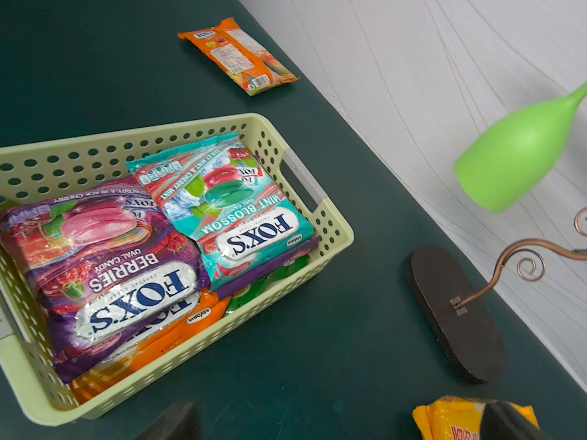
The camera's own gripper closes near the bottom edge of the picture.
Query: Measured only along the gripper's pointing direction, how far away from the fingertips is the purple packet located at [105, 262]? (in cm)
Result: Around 15.9 cm.
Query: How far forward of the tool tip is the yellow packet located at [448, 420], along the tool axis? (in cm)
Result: Around 15.9 cm.
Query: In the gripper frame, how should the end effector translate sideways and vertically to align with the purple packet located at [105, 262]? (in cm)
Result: Left: 20.2 cm and down: 3.4 cm.
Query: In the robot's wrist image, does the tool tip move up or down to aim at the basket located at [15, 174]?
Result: Up.
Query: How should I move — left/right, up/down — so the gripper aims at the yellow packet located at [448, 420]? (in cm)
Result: Right: 12.4 cm and down: 22.2 cm.
